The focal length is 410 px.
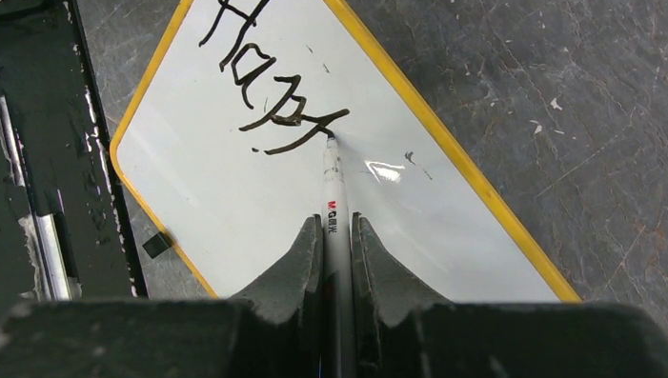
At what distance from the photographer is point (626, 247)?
1.063ft

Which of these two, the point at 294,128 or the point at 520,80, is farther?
the point at 520,80

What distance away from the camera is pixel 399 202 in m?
0.183

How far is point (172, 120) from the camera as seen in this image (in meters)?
0.242

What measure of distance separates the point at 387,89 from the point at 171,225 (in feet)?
0.636

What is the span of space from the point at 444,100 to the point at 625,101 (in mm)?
150

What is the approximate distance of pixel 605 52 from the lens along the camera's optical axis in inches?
12.86

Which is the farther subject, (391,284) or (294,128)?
(294,128)

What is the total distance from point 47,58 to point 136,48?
7.0 centimetres

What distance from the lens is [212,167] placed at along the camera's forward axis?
24.0 cm

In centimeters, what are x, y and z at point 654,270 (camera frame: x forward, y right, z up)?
(32.4, 25.8, -6.6)

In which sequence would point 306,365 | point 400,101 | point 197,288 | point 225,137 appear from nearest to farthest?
point 306,365, point 400,101, point 225,137, point 197,288

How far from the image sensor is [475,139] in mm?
324

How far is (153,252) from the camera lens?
299 millimetres

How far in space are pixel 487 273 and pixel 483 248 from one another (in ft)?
0.039

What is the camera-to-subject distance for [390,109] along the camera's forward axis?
0.168m

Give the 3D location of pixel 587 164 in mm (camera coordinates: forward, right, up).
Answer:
(325, 205, 20)

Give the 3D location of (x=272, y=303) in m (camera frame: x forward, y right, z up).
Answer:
(0.075, -0.011, -0.020)

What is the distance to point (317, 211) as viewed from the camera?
0.689ft

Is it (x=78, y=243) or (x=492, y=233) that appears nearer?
(x=492, y=233)

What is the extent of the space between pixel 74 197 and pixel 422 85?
0.935 ft

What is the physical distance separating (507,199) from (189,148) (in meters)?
0.239

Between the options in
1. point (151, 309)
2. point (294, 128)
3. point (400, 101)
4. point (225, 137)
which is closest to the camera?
point (151, 309)
